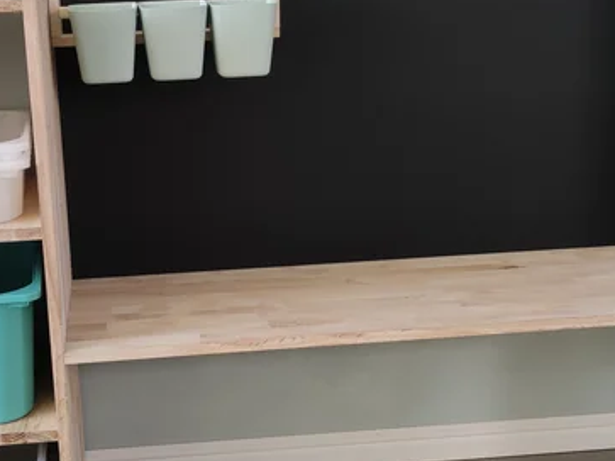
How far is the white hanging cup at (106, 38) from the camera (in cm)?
174.1
